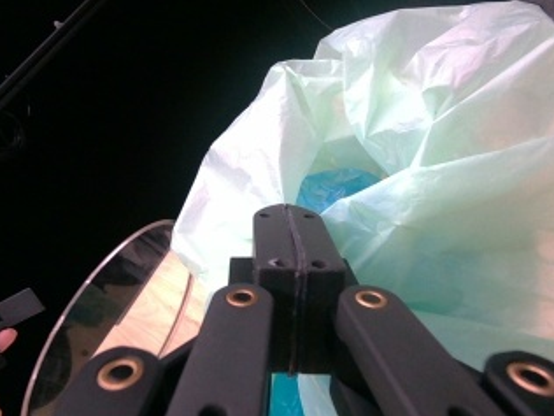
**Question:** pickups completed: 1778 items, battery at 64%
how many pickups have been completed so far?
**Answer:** 1778 items

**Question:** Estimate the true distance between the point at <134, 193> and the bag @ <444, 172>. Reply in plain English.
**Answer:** The point at <134, 193> and the bag @ <444, 172> sit about 116.7 centimeters from each other.

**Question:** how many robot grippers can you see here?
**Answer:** there's just one gripper, at the bottom of the view.

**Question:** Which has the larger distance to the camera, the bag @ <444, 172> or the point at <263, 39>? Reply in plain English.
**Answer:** Looking at the bag @ <444, 172> and the point at <263, 39>, the one further back is the point at <263, 39>.

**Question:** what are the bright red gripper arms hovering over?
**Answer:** the gripper arms are actually black, and they're over a pale plastic bag.

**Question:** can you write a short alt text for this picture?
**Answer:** a black robot gripper reaches over an open, pale plastic bag with something blue inside.

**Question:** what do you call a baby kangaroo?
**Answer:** a baby kangaroo is called a joey.

